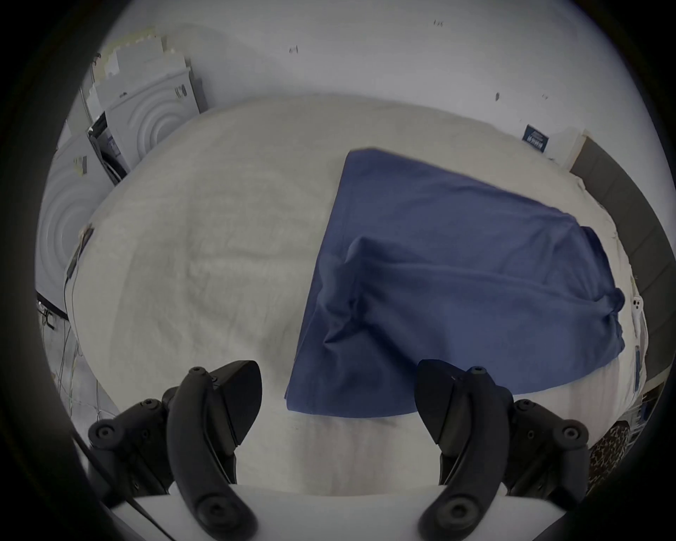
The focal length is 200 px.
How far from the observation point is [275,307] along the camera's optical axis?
0.163 metres

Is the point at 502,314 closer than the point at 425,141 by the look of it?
Yes

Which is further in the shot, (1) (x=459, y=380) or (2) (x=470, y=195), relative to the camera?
(2) (x=470, y=195)

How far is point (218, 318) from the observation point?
15.6 cm

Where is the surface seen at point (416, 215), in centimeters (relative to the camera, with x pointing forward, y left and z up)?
(21.8, -9.2, 6.6)

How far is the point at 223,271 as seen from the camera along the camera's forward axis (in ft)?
0.593

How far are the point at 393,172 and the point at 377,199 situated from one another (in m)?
0.072

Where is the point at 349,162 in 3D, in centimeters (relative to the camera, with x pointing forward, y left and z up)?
(26.2, -1.6, 15.7)

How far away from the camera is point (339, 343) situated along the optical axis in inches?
5.65

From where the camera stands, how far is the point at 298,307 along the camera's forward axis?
16.3cm

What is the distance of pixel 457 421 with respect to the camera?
0.053 metres

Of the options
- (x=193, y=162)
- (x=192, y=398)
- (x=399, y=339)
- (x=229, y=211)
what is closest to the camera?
(x=192, y=398)

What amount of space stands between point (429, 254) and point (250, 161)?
31.8cm

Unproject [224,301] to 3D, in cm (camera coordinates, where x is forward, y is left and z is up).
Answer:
(16.4, 10.6, -2.8)

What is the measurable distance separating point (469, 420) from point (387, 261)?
149 millimetres

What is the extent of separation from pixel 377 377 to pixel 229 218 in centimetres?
23.6

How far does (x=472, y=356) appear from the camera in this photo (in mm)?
137

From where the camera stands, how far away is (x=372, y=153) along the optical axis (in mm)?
267

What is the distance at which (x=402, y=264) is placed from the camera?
18.0 centimetres

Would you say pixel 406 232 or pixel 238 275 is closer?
pixel 238 275

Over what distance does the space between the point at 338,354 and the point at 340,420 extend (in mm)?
50

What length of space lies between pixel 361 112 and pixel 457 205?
426 millimetres

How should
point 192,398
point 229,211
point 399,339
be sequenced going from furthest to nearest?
1. point 229,211
2. point 399,339
3. point 192,398
